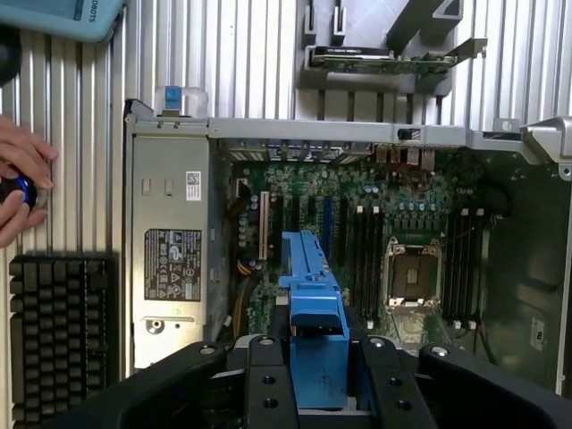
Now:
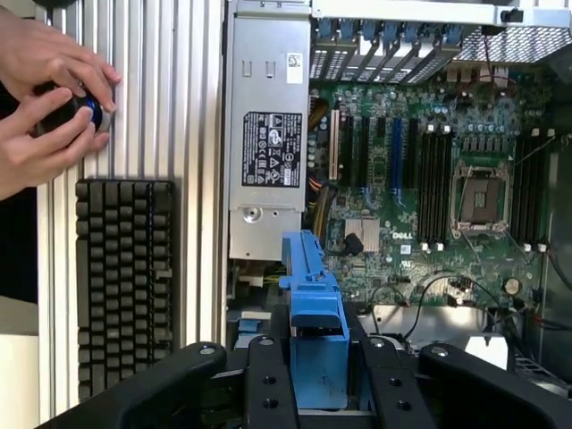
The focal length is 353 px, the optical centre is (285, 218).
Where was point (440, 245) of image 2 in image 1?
[370, 323]
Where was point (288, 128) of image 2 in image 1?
[188, 244]
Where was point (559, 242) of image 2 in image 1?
[489, 319]
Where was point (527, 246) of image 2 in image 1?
[457, 323]
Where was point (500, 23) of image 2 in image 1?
[397, 141]
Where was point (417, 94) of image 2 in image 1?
[349, 172]
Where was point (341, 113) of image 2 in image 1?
[271, 193]
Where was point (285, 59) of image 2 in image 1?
[184, 177]
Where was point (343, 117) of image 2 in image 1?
[273, 198]
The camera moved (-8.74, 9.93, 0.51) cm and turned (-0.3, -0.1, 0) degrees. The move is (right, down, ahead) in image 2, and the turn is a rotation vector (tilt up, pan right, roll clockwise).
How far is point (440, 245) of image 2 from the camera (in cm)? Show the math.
In image 1: (370, 323)
Lens distortion: small
Corrected for the turn = (370, 323) rotated by (0.3, 0.1, 0) degrees = (371, 321)
Disparity in y = 321 - 245 = 76 px
Pixels from centre = 321 - 218 = 103 px
Depth = (focal length · move down - pixels from centre · move ahead) / disparity = (353 · 9.93 - 103 · 0.51) / 76 = (3505.29 - 52.53) / 76 = 3452.76 / 76 = 45.4 cm
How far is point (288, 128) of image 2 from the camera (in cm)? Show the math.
In image 1: (188, 244)
Lens distortion: small
Corrected for the turn = (188, 244) rotated by (0.3, 0.1, 0) degrees = (189, 242)
Disparity in y = 242 - 128 = 114 px
Pixels from centre = 242 - 218 = 24 px
Depth = (focal length · move down - pixels from centre · move ahead) / disparity = (353 · 9.93 - 24 · 0.51) / 114 = (3505.29 - 12.24) / 114 = 3493.05 / 114 = 30.6 cm
